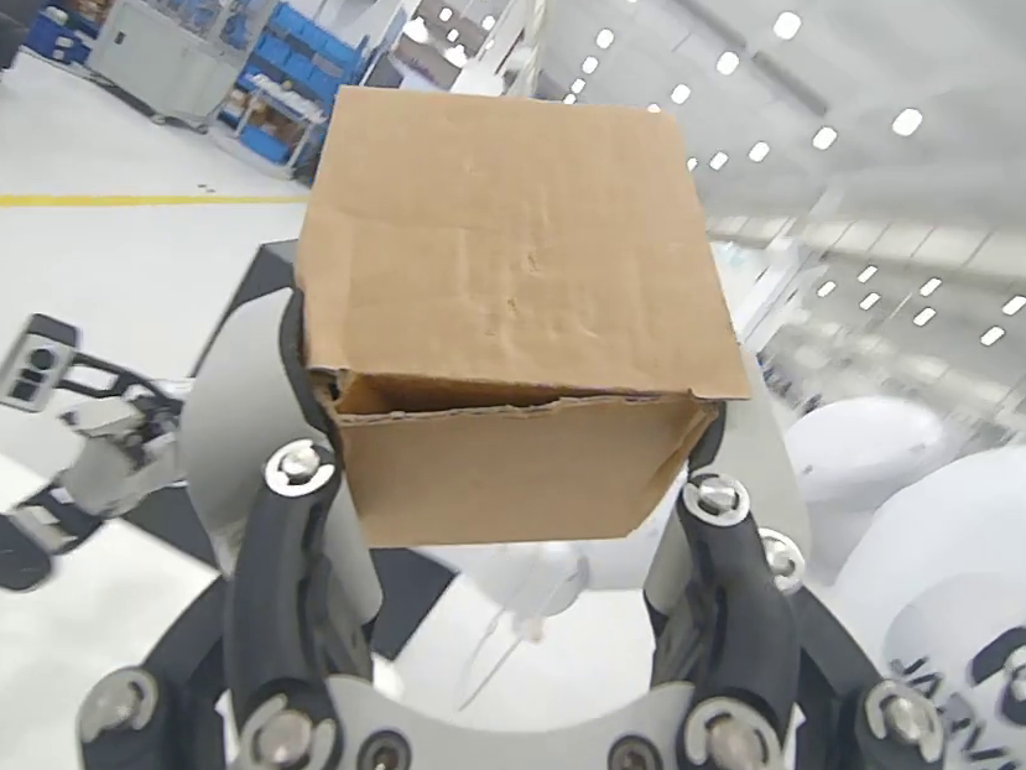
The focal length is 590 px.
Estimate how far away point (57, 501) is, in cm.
39.1
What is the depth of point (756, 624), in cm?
7.4
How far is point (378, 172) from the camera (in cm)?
12.2
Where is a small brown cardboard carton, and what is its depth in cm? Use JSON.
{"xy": [524, 353], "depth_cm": 10.4}
